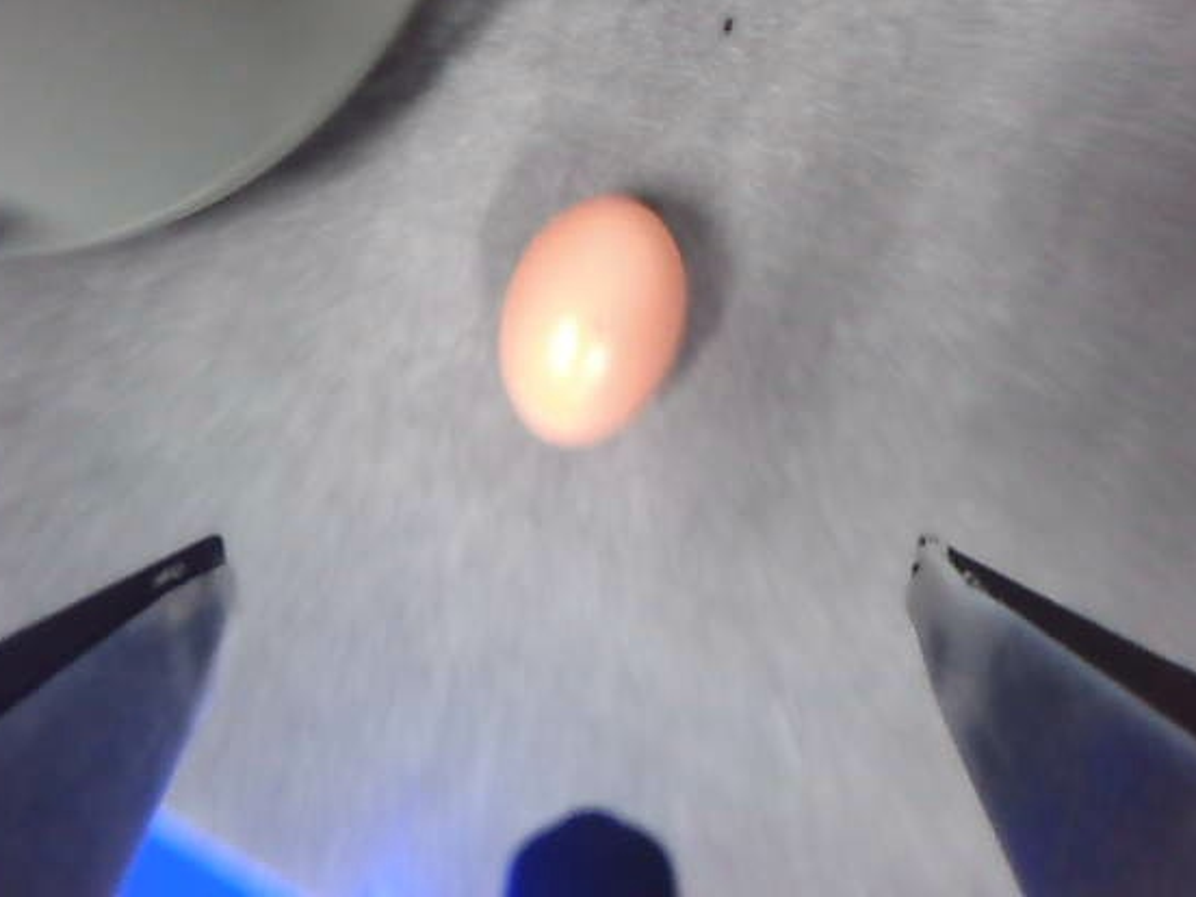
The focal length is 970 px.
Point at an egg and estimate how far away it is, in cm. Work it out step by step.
Location: (594, 319)
Endpoints: (593, 198), (593, 443)
Apparent span = 443 - 198 = 245 px
Actual span: about 5.8 cm
Depth = focal length * actual span / apparent span = 970 * 5.8 / 245 = 23.0 cm
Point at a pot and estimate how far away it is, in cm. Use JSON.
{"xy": [124, 31], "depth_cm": 18.3}
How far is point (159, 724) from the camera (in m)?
0.086
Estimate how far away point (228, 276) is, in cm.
27.7
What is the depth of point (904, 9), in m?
0.252
